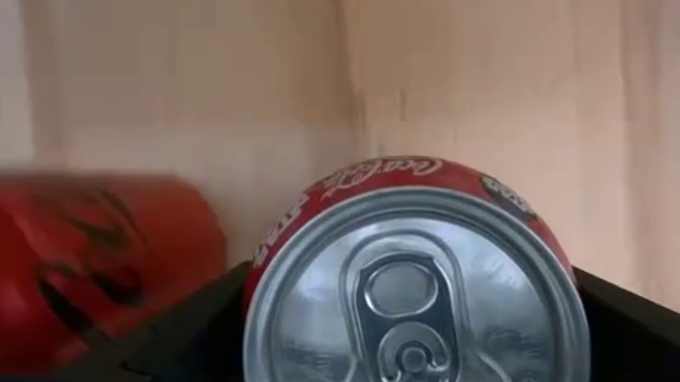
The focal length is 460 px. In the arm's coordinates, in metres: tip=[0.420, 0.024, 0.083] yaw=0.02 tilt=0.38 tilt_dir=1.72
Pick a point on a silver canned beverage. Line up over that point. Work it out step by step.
Silver canned beverage: pixel (416, 338)
Going straight down, the gripper lands at: (406, 275)
Error right in the picture ≈ 0.001 m
Error up in the picture ≈ -0.005 m
Picture right, in the arm's axes = (cos(yaw), sin(yaw)) = (cos(0.02), sin(0.02)) = (1.000, 0.020)
Picture up, in the arm's axes = (-sin(yaw), cos(yaw)) = (-0.020, 1.000)
Move = error right × picture right + error up × picture up = 0.001 × (1.000, 0.020) + (-0.005) × (-0.020, 1.000) = (0.001, -0.005) m
Target = tip + move = (0.420, 0.024) + (0.001, -0.005) = (0.421, 0.019) m
Distance to move = √(0.001² + (-0.005)²) = 0.005 m
Already lined up (within 0.02 m)? 0.005 < 0.02, so yes
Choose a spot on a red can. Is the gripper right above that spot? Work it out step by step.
Red can: pixel (55, 255)
Going straight down, the gripper lands at: (406, 275)
Error right in the picture ≈ -0.072 m
Error up in the picture ≈ 0.006 m
Picture right, in the arm's axes = (cos(yaw), sin(yaw)) = (cos(0.02), sin(0.02)) = (1.000, 0.020)
Picture up, in the arm's axes = (-sin(yaw), cos(yaw)) = (-0.020, 1.000)
Move = error right × picture right + error up × picture up = -0.072 × (1.000, 0.020) + 0.006 × (-0.020, 1.000) = (-0.072, 0.005) m
Target = tip + move = (0.420, 0.024) + (-0.072, 0.005) = (0.348, 0.029) m
Distance to move = √((-0.072)² + 0.005²) = 0.072 m
Lined up (within 0.02 m)? 0.072 ≥ 0.02, so no
